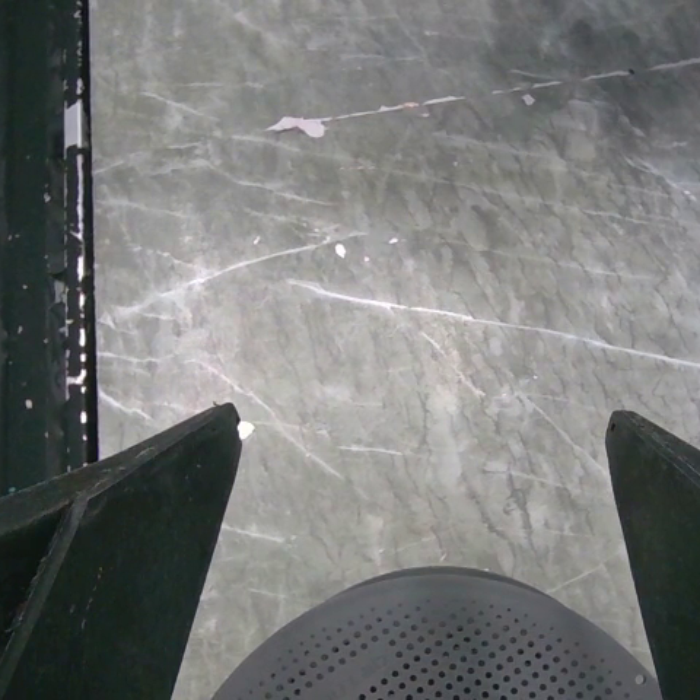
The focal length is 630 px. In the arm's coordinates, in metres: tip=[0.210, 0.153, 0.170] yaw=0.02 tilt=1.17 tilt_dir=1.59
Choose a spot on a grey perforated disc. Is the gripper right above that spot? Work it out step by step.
Grey perforated disc: pixel (433, 633)
Going straight down, the gripper lands at: (433, 486)
Offset right in the picture: about 0.002 m
Offset up in the picture: about -0.057 m
Picture right, in the arm's axes = (cos(yaw), sin(yaw)) = (cos(0.02), sin(0.02)) = (1.000, 0.020)
Picture up, in the arm's axes = (-sin(yaw), cos(yaw)) = (-0.020, 1.000)
Move = offset right * picture right + offset up * picture up = 0.002 * (1.000, 0.020) + (-0.057) * (-0.020, 1.000) = (0.003, -0.057) m
Goal = tip + move = (0.210, 0.153) + (0.003, -0.057) = (0.213, 0.096) m
Length of the move = sqrt(0.003^2 + (-0.057)^2) = 0.057 m
Lined up (within 0.02 m)? 0.057 >= 0.02, so no
